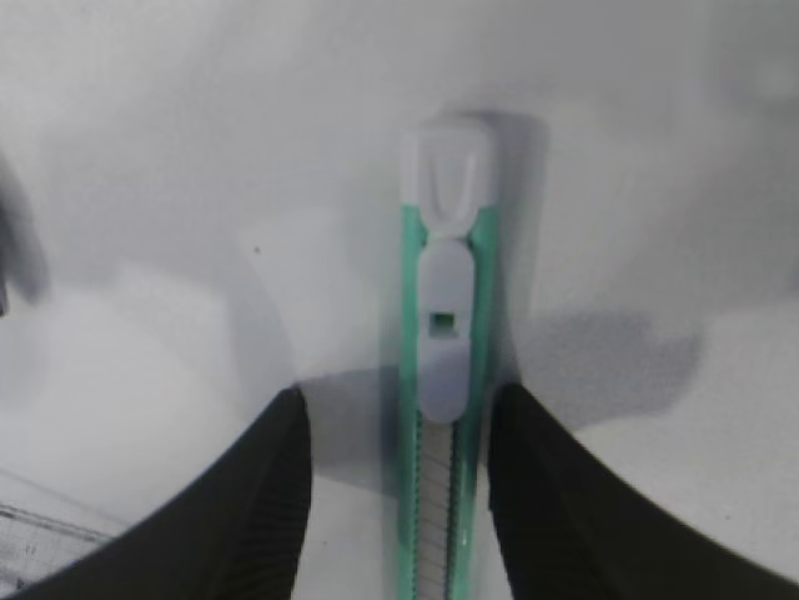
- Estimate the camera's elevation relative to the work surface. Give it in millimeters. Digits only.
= 103
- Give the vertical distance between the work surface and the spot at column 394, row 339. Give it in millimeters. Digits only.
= 0
